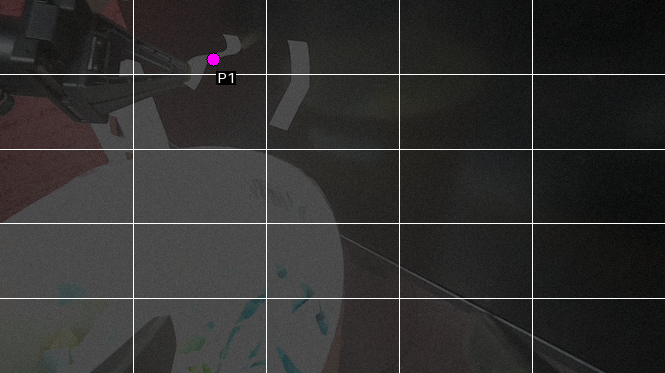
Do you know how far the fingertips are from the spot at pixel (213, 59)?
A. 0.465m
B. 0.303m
B
